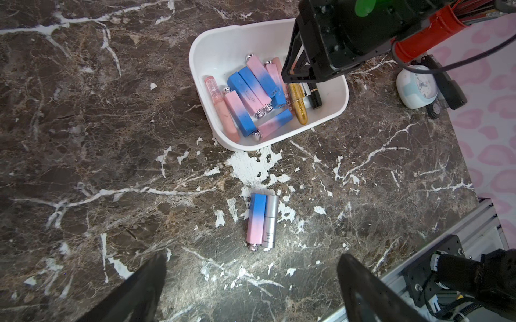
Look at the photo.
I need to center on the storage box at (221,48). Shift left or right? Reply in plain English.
In the photo, the storage box at (221,48) is found to the left of the gripper.
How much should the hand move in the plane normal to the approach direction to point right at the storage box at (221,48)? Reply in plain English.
The sideways and vertical offset from the gripper's axis to the storage box at (221,48) is 47 mm to the left and 106 mm up.
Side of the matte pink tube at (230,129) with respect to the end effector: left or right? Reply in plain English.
The matte pink tube at (230,129) is positioned to the gripper's left.
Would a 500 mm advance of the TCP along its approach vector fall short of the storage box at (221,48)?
No.
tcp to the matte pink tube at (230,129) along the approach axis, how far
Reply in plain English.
The along-axis distance from the fingertips to the matte pink tube at (230,129) works out to 212 mm.
